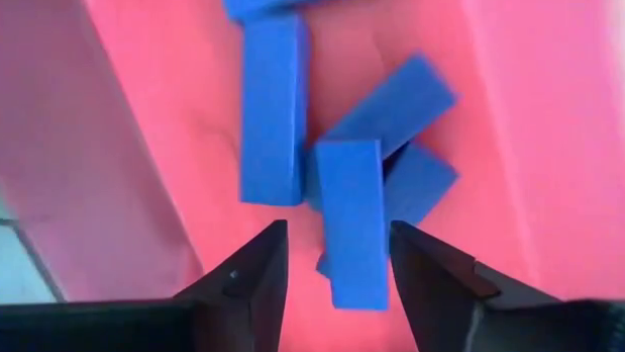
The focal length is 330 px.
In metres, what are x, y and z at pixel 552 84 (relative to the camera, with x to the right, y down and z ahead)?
(0.096, -0.037, 0.129)

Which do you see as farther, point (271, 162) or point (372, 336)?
point (372, 336)

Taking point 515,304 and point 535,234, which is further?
point 535,234

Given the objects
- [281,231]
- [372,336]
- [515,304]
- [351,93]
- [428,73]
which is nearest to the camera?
[515,304]

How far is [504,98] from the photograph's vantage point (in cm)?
13.4

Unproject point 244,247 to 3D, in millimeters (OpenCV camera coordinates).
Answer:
(-17, 18, 83)

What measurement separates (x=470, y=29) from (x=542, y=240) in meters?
0.100

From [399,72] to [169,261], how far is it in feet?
0.490

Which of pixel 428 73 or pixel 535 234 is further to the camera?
pixel 535 234

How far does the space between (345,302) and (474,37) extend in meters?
0.121

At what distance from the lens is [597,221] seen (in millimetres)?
141

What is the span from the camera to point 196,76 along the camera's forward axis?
0.527 ft

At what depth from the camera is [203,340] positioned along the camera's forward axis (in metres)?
0.040

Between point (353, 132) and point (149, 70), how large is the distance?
0.359 ft

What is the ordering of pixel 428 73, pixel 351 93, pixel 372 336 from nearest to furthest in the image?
pixel 428 73
pixel 351 93
pixel 372 336

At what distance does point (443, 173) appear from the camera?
0.432 feet

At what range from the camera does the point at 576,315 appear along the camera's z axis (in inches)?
1.61

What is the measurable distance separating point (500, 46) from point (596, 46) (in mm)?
34

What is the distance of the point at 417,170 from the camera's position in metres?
0.133

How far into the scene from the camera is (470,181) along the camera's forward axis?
146mm

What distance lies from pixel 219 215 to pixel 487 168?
0.450 feet

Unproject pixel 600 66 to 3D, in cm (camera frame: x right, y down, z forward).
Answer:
(11.1, -4.2, 12.4)

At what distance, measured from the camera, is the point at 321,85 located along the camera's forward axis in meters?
0.148
